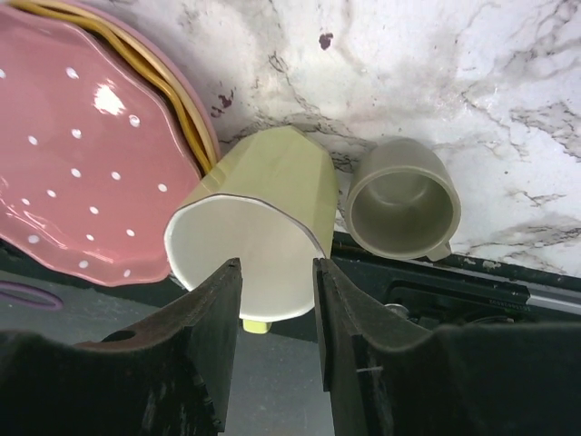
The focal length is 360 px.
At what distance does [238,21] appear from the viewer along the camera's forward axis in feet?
0.711

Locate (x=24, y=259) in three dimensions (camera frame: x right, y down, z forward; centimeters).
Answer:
(-30.3, 4.4, 39.7)

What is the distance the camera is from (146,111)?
0.210 m

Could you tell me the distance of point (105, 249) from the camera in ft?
0.944

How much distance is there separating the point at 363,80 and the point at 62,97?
0.613 feet

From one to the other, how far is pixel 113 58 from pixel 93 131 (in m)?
0.056

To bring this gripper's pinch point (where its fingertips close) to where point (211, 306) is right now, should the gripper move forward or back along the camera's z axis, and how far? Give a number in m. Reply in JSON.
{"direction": "back", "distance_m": 0.053}

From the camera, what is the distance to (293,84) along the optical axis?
0.232 m

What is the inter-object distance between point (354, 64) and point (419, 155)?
2.72 inches

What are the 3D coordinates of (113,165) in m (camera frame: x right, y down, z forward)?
(-0.122, -0.037, 0.239)

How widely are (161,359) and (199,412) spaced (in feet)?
0.102

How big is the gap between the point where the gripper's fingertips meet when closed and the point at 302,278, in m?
0.049

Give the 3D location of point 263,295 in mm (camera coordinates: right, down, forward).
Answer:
(-17, 42, 201)

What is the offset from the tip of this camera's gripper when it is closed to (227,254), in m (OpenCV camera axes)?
(-0.033, 0.000, 0.058)

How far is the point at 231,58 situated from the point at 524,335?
0.779 ft

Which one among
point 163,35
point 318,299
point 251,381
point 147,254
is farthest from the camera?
point 251,381

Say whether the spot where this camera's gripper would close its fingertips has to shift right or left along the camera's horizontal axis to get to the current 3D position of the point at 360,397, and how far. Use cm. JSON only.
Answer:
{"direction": "right", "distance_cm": 1.7}

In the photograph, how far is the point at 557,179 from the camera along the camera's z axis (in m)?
0.234

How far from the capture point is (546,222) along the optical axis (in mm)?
253

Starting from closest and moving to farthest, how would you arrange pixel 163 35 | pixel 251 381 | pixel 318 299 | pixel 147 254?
1. pixel 318 299
2. pixel 163 35
3. pixel 147 254
4. pixel 251 381

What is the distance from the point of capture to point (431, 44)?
0.668ft

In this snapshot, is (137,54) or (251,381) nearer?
(137,54)

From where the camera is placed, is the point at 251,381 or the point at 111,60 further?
the point at 251,381

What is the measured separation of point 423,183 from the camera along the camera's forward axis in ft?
0.804

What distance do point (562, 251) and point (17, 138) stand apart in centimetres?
39.9

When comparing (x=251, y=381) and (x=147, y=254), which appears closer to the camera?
(x=147, y=254)

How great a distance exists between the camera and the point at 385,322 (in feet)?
0.264
